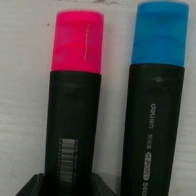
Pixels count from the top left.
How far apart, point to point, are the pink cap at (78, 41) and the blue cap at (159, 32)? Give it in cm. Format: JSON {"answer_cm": 4.0}
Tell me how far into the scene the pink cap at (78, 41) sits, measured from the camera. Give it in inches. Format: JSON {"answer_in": 5.4}
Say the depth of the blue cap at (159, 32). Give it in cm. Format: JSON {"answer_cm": 13.5}
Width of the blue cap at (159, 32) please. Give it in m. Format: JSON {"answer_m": 0.025}
